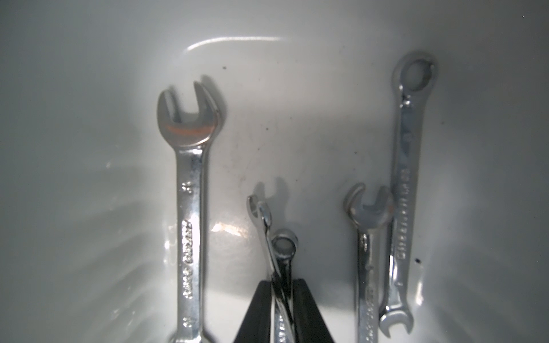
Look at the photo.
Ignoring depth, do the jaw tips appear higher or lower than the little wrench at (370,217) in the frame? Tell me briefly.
In the frame, the jaw tips appear lower than the little wrench at (370,217).

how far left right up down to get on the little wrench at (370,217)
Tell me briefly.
4.2 centimeters to the right and 3.3 centimeters up.

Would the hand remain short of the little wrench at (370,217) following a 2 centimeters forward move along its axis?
no

